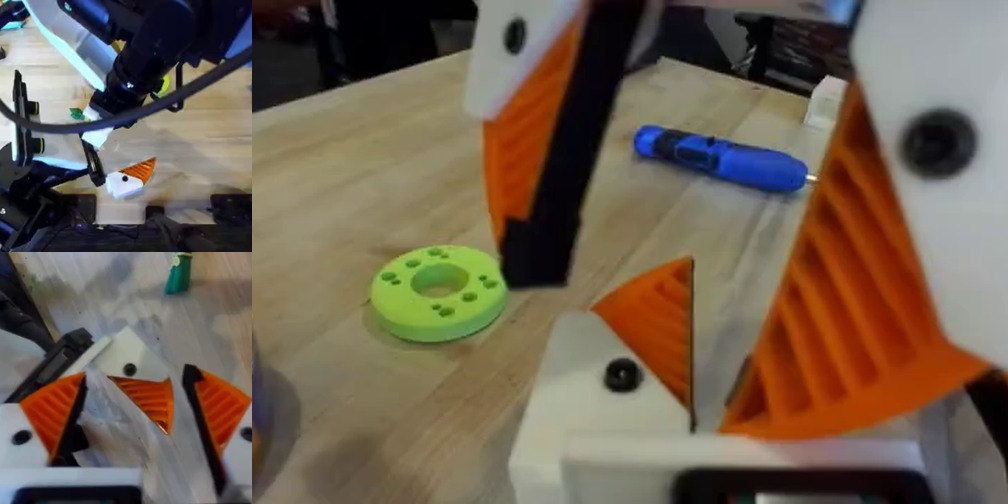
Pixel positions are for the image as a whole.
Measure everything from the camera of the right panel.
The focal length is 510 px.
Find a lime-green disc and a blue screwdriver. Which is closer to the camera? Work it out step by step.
Lime-green disc: pixel (439, 292), depth ~ 38.7 cm
Blue screwdriver: pixel (718, 154), depth ~ 59.4 cm
Comparison: 38.7 < 59.4
Answer: lime-green disc
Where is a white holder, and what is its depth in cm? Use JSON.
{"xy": [825, 105], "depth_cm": 80.6}
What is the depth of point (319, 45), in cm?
229.9
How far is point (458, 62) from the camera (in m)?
0.788
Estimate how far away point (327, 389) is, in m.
0.317
